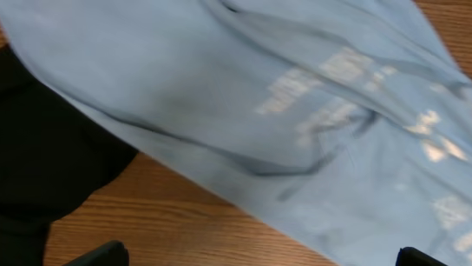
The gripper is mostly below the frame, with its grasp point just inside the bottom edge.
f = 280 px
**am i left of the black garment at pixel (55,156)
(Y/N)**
N

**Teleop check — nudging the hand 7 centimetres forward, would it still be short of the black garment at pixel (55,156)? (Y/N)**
Y

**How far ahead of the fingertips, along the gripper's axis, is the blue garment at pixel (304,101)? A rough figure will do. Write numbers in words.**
nineteen centimetres

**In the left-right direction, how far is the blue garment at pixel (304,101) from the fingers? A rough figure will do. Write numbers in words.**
right four centimetres

